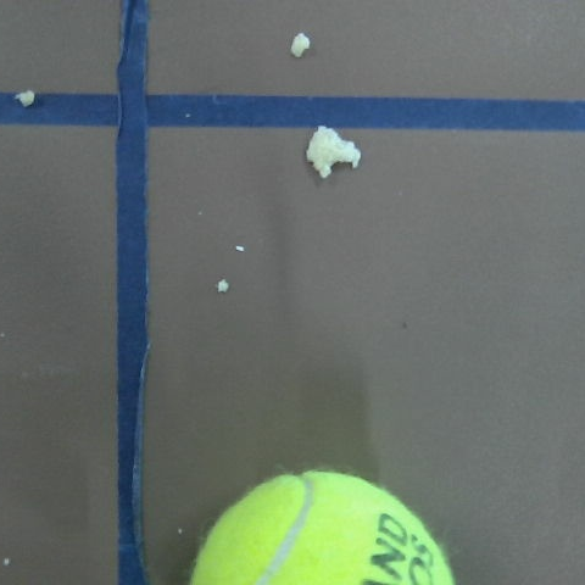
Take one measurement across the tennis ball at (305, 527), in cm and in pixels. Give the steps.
Actual size ≈ 5.5 cm
Edge pixels: (213, 527), (425, 527)
Size in pixels = 425 − 213 = 212 px
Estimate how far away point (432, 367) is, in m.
0.182
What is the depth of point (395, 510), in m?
0.142
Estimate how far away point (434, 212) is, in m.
0.181
